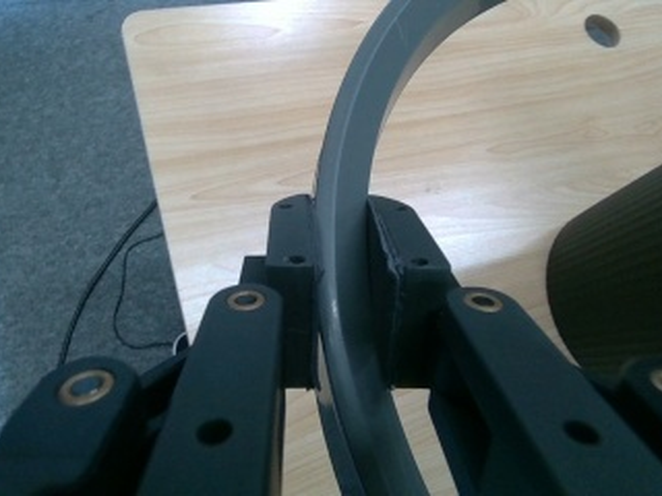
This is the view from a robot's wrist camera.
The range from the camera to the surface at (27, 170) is ninety-six centimetres.
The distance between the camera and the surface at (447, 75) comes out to forty-eight centimetres.
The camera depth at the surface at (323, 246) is nine centimetres.
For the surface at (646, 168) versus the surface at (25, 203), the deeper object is the surface at (25, 203).
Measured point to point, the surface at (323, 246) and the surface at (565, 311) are thirty-seven centimetres apart.
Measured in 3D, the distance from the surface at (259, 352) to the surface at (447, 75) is forty-eight centimetres.
